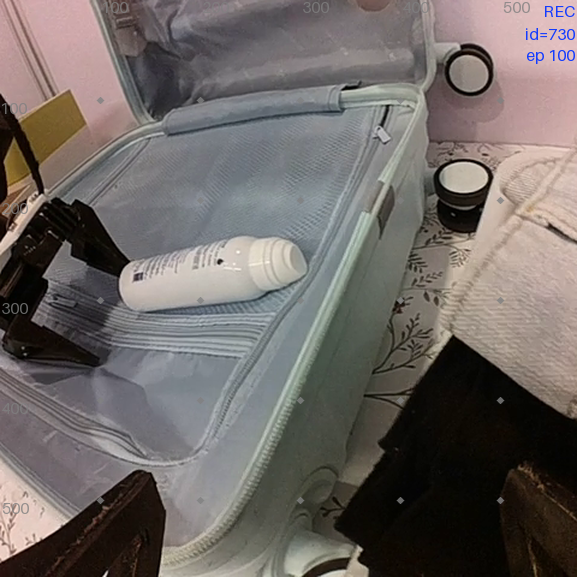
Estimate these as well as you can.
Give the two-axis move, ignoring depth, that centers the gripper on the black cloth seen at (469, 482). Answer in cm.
3.5 centimeters right, 0.3 centimeters up

